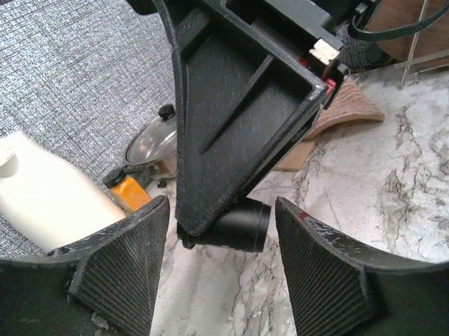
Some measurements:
Operator: I need to know whether the small orange bottle at (131, 196) is less than 70 cm from the hand's fingertips. (yes/no)
Robot: Yes
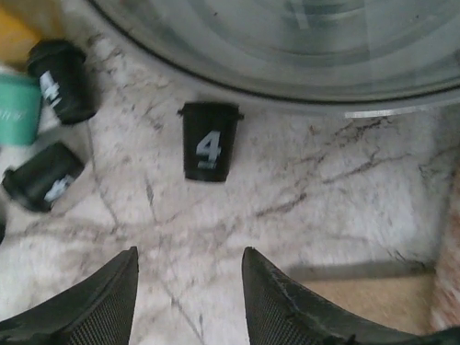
Operator: I need to know whether the small orange bottle at (0, 25) is less than 10 cm from the hand's fingertips. (yes/no)
Robot: No
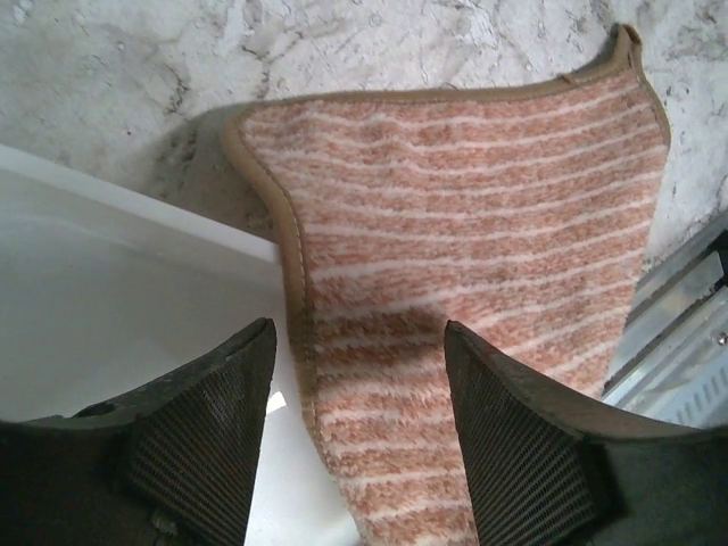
Operator: I need to know whether the striped brown cloth at (489, 209) is less than 6 cm from the hand's fingertips. (yes/no)
Robot: No
